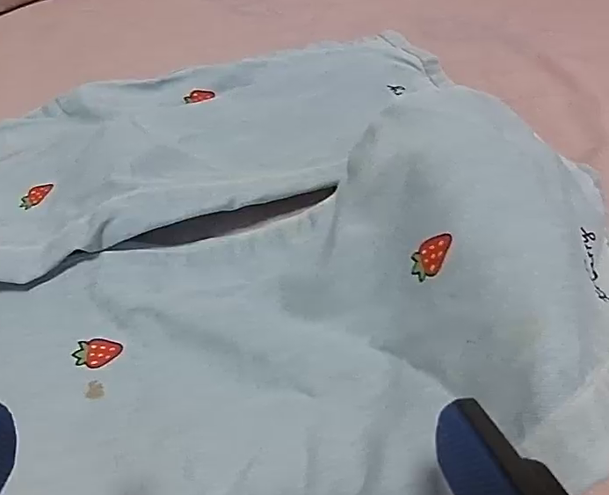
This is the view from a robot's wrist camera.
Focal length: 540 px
**i need the depth for the point at (95, 20)
Options: 0.940 metres | 2.024 metres | 0.437 metres**
0.437 metres

**For the log: distance between the point at (184, 7) and the point at (543, 369)?
Options: 0.224 metres | 0.421 metres**
0.421 metres

**I'd like to know which is nearer the camera: the point at (543, 369) or the point at (184, 7).
Options: the point at (543, 369) | the point at (184, 7)**
the point at (543, 369)

**Find the real distance, not the image one, between the point at (95, 20) and the point at (319, 53).
Options: 0.327 metres | 0.225 metres | 0.154 metres**
0.225 metres

**quick check: the point at (482, 297) or the point at (319, 53) closer to cam?
Options: the point at (319, 53) | the point at (482, 297)**
the point at (482, 297)

**Under 0.3 metres from the camera, the point at (373, 280)?
Options: Yes | No**
Yes

**Estimate depth: the point at (377, 80).
Options: 1.122 metres | 0.333 metres | 0.611 metres | 0.182 metres**
0.333 metres

